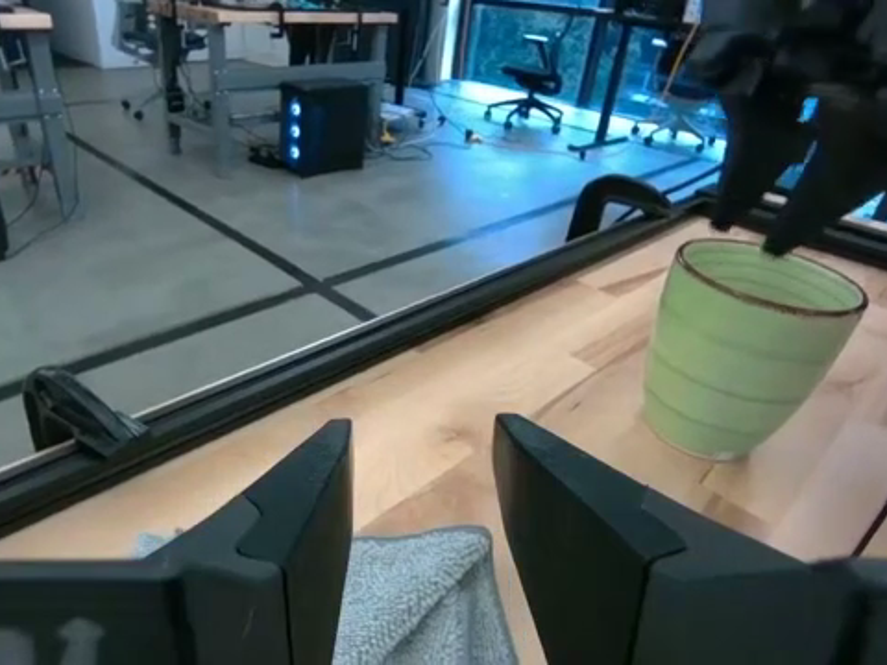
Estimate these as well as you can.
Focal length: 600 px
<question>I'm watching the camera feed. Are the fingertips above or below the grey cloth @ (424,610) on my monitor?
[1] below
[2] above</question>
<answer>[2] above</answer>
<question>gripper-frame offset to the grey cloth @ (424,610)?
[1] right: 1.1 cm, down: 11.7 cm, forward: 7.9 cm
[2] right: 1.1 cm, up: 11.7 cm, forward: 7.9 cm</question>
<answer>[1] right: 1.1 cm, down: 11.7 cm, forward: 7.9 cm</answer>
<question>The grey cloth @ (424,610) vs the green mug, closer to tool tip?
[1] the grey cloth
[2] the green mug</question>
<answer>[1] the grey cloth</answer>
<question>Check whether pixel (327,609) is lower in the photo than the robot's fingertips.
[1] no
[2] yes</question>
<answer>[2] yes</answer>
